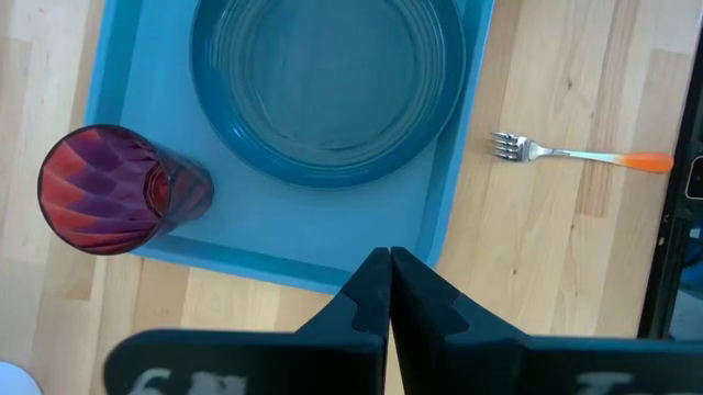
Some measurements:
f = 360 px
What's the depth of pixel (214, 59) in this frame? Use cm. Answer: 33.2 cm.
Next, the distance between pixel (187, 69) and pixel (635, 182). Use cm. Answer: 47.0 cm.
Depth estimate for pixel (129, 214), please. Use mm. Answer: 309 mm.
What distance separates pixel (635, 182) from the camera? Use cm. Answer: 36.4 cm.
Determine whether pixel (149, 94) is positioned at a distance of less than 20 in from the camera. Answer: Yep.
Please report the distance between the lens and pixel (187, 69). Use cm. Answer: 34.9 cm.
